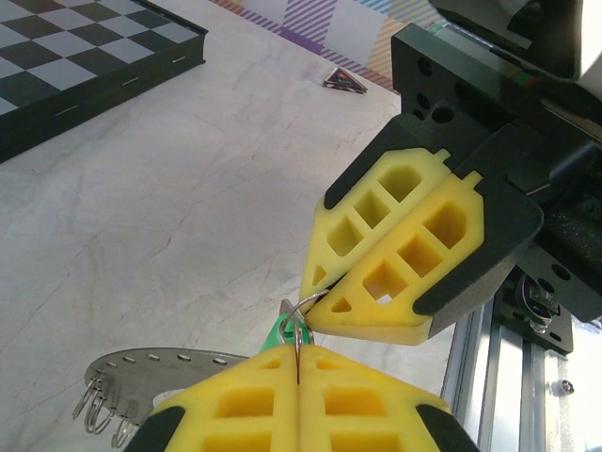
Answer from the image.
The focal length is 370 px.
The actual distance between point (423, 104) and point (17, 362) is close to 25.4 cm.
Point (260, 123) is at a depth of 43.2 cm.
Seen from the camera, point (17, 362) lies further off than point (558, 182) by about 11.9 cm.
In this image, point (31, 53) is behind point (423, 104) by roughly 20.5 cm.
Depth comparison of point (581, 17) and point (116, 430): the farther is point (116, 430).
